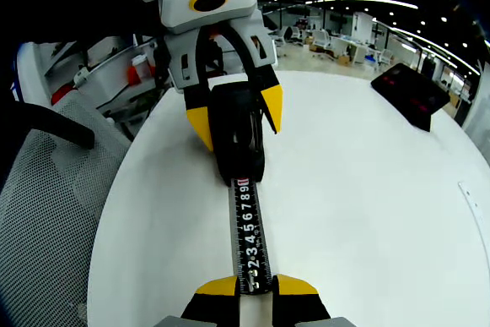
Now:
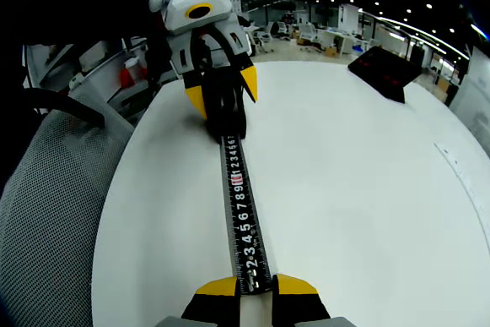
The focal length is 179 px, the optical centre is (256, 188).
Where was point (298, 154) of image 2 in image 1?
[326, 207]
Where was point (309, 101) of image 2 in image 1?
[337, 129]
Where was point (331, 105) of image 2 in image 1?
[360, 135]
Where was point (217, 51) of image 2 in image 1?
[230, 52]
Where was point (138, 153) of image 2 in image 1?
[133, 179]
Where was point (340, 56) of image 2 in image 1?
[353, 65]
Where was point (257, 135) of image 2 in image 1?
[277, 175]
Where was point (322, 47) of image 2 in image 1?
[335, 55]
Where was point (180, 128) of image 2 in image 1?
[182, 151]
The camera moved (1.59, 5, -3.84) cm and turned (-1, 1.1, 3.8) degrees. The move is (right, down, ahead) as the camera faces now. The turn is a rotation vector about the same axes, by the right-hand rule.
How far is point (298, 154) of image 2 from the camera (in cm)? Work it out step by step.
Same point in image 1: (326, 207)
Lens distortion: small
Without the rotation = (326, 207) rotated by (1, -1.1, -3.8) degrees = (323, 199)
Parallax in y = 199 − 154 = 45 px
Pixels from centre = 199 − 188 = 11 px
Depth = (focal length × move down − pixels from centre × move ahead) ÷ parallax = (179 × 5 − 11 × (-3.84)) ÷ 45 = (895 − (-42.24)) ÷ 45 = 937.24 ÷ 45 = 20.8 cm
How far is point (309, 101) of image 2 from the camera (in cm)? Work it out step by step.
Same point in image 1: (337, 129)
Lens distortion: too large to triangulate
Estimated depth ≈ 27.2 cm
